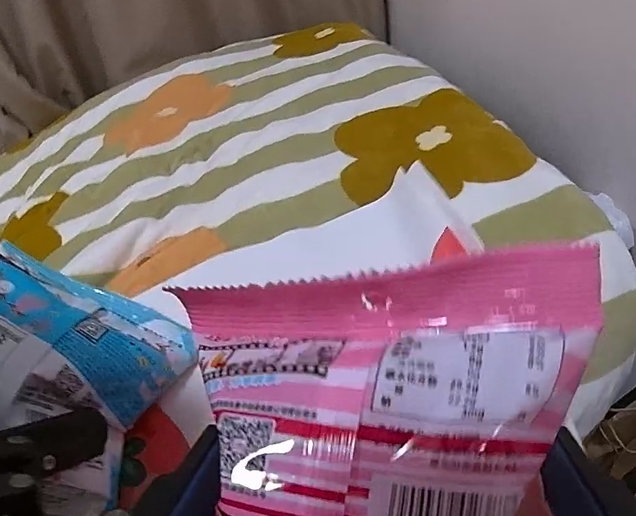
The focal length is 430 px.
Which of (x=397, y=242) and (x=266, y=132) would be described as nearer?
(x=397, y=242)

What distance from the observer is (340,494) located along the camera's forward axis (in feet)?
0.266

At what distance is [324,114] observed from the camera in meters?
0.621

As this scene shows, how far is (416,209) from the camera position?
0.639 feet

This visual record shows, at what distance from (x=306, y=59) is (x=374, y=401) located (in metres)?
0.823

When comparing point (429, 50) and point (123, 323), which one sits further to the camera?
point (429, 50)

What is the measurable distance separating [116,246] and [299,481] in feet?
1.634

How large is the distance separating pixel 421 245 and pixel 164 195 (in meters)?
0.469

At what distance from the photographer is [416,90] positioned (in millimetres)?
614

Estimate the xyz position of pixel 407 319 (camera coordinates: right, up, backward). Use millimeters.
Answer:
(20, -13, -91)

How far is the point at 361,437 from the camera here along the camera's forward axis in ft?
0.271

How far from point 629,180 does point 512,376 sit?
1.959 feet

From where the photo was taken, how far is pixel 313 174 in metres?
0.526

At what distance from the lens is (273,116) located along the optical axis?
0.648 meters

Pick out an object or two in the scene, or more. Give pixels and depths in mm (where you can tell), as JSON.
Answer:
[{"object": "blue bag", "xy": [52, 353]}, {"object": "pink striped snack bag", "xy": [397, 436], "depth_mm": 81}]

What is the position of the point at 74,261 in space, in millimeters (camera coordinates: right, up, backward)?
(-325, 6, -500)

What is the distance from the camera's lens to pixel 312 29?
3.017ft

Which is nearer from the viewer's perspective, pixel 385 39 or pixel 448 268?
pixel 448 268
